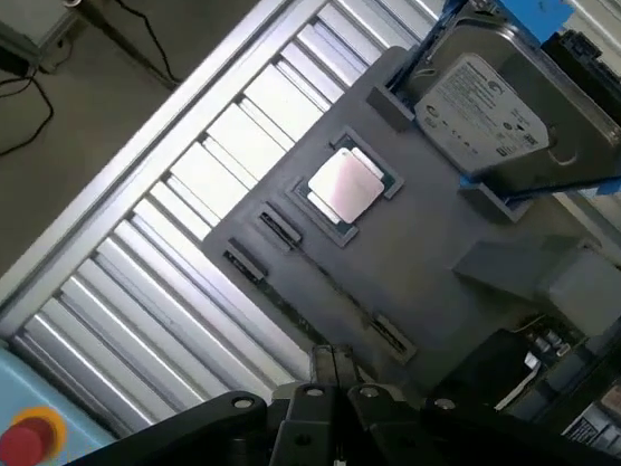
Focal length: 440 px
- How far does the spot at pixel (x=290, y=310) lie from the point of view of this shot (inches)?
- 12.6 inches
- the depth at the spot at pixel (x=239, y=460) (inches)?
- 3.8 inches
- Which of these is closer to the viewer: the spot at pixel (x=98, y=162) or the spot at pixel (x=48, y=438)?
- the spot at pixel (x=48, y=438)
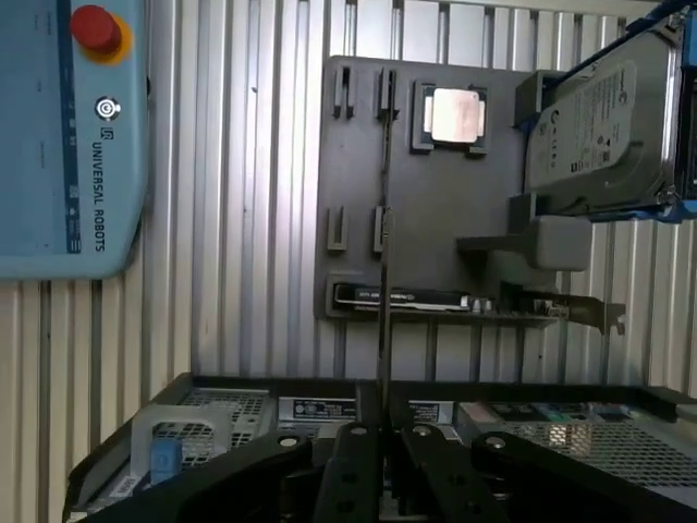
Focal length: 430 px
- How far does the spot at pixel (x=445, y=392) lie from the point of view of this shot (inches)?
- 14.0 inches
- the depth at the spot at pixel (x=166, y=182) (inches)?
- 13.7 inches
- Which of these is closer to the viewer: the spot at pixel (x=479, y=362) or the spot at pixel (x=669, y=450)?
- the spot at pixel (x=669, y=450)
